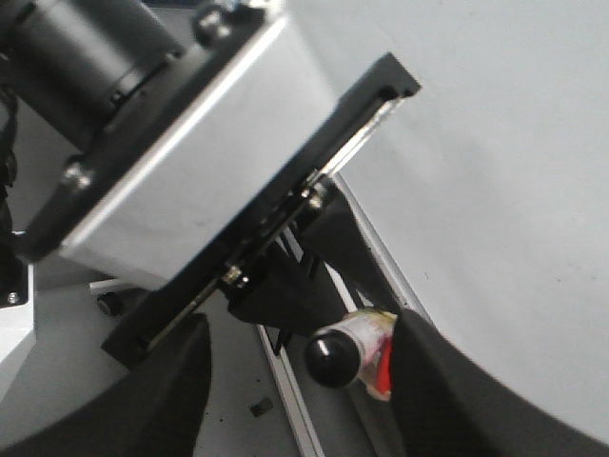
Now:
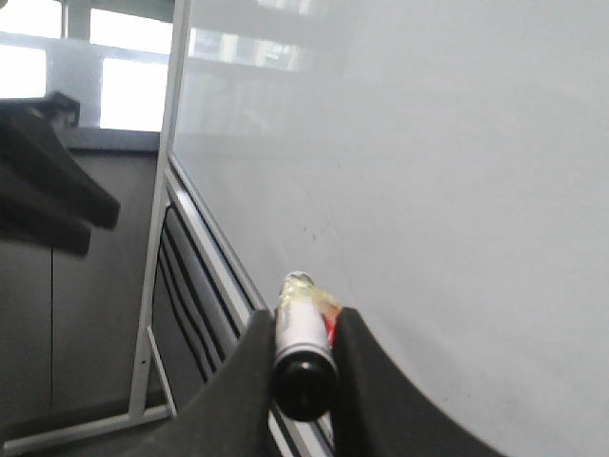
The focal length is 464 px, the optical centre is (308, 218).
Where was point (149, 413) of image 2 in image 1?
hidden
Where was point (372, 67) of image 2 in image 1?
out of view
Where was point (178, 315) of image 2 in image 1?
hidden
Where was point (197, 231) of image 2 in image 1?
hidden
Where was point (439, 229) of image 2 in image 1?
[579, 69]
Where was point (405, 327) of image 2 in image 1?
[509, 191]
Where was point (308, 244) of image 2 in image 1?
hidden
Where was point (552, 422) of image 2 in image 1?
out of view
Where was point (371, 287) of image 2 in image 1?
[468, 145]
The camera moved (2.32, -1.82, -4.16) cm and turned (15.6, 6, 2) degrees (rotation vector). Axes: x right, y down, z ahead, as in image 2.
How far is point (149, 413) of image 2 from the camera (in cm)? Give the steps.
Match in image 1: hidden, so can't triangulate
Depth ~ 122.9 cm
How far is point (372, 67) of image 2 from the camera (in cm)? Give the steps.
Match in image 1: out of view, so can't triangulate
Depth ~ 35.0 cm
